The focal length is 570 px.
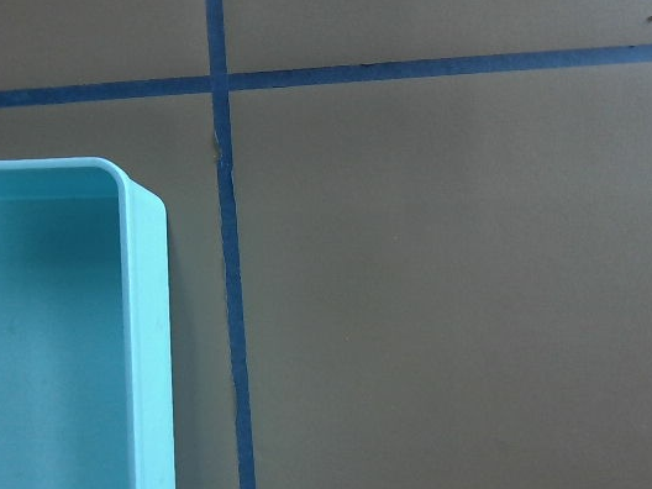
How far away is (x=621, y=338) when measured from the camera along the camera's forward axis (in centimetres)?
35.9

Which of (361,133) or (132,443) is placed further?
(361,133)

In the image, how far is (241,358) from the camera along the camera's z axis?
1.159 feet

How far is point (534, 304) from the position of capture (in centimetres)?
35.7

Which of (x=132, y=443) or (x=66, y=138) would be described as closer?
(x=132, y=443)

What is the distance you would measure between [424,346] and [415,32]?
0.19 metres

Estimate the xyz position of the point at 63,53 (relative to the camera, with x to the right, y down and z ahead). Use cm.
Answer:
(-16.0, -11.7, 34.6)

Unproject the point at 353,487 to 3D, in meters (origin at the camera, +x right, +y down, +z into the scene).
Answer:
(0.017, 0.153, 0.357)

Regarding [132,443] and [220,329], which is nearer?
[132,443]

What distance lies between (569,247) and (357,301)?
0.13m

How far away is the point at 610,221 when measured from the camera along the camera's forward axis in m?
0.36

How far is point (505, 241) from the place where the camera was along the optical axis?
35.6cm

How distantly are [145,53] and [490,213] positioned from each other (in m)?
0.23

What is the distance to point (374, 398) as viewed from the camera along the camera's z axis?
0.36 m

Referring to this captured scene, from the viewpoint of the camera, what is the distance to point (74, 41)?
34.7 cm

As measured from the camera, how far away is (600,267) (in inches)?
14.07

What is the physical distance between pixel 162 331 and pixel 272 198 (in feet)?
0.34

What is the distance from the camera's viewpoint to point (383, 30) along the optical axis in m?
0.35

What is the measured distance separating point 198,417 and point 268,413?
44mm

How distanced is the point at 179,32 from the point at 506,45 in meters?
0.20

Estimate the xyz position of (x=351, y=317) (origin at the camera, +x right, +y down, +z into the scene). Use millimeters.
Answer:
(16, 46, 354)
